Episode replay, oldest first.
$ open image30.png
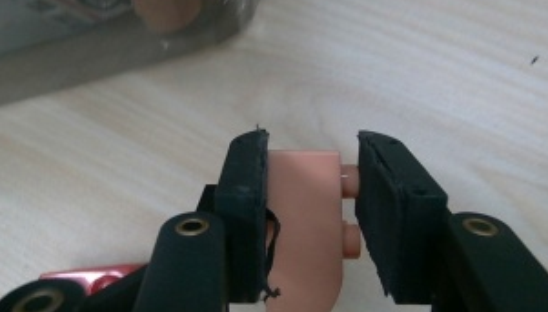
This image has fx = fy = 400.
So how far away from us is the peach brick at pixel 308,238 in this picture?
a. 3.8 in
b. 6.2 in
a
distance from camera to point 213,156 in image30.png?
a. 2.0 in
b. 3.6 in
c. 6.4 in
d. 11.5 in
c
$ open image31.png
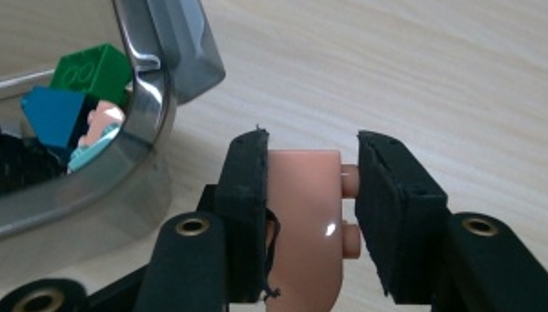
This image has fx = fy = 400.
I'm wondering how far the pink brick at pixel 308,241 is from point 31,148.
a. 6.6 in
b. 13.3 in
a
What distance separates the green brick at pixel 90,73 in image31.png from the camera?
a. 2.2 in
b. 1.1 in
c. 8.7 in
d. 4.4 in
c
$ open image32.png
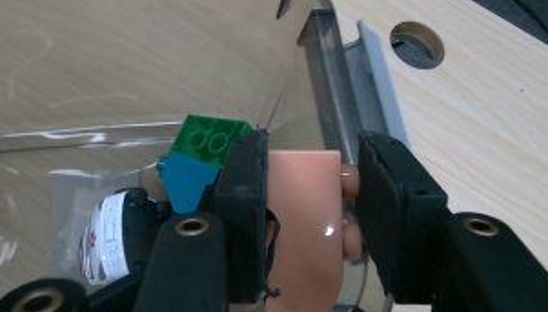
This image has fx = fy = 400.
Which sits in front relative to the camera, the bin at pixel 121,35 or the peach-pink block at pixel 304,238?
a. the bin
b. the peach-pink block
b
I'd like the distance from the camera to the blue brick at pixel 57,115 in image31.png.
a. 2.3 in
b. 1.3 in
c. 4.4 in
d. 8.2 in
d
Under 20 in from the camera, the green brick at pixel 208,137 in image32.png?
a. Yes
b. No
a
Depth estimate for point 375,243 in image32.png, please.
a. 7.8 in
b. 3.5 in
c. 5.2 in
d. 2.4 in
b
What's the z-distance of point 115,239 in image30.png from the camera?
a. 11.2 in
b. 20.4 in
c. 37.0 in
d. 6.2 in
d
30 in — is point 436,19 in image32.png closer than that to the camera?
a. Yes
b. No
a
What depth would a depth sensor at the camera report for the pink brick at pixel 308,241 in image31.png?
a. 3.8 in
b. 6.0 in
a
